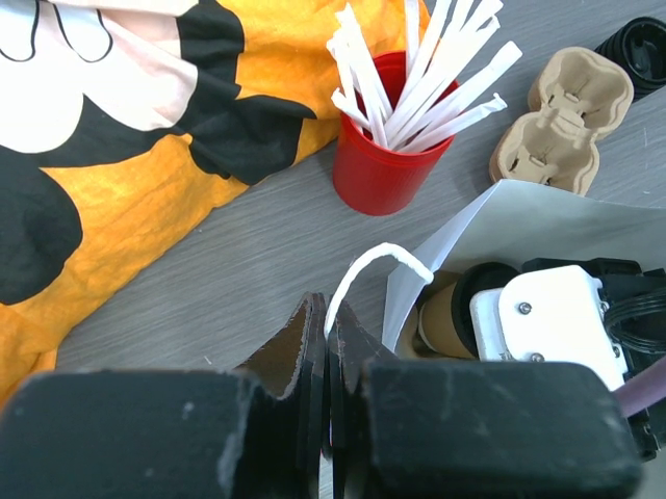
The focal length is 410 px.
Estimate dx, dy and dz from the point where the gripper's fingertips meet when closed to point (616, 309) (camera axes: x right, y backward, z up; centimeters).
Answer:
(12.4, -2.4, -0.7)

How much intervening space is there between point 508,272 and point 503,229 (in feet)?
0.26

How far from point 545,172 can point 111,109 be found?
462 mm

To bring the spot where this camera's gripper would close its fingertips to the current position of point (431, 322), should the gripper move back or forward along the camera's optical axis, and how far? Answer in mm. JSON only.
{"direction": "forward", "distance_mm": 223}

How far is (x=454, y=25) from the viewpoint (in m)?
0.33

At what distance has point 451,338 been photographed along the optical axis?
13.61 inches

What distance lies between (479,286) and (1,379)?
0.43m

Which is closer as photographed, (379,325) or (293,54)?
(293,54)

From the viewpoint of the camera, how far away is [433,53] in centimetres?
35.5

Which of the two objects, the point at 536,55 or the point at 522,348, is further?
the point at 536,55

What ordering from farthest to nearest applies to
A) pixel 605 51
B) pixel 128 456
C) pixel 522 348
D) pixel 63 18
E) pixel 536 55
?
1. pixel 536 55
2. pixel 605 51
3. pixel 63 18
4. pixel 522 348
5. pixel 128 456

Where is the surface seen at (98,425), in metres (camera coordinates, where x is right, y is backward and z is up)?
(-0.018, -0.031, -0.014)

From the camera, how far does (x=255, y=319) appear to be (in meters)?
0.45

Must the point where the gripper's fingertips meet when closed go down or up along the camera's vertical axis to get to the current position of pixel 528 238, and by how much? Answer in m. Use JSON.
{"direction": "up", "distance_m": 0.027}

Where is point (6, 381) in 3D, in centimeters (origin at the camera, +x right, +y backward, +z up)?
(-30.5, -37.6, -12.1)

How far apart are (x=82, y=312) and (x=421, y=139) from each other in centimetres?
37.6

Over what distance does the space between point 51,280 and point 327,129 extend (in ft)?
1.02

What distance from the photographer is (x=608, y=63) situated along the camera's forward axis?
0.48 meters

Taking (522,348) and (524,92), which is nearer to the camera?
(522,348)

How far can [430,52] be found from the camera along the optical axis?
0.35 meters

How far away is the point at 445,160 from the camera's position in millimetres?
510

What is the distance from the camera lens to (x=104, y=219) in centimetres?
35.2

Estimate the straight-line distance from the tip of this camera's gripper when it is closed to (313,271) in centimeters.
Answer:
31.7

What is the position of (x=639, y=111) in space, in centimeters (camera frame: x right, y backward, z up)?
(41.4, -54.7, 19.0)

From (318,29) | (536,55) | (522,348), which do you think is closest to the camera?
(522,348)

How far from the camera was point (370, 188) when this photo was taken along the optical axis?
1.372ft

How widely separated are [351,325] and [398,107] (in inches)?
13.14
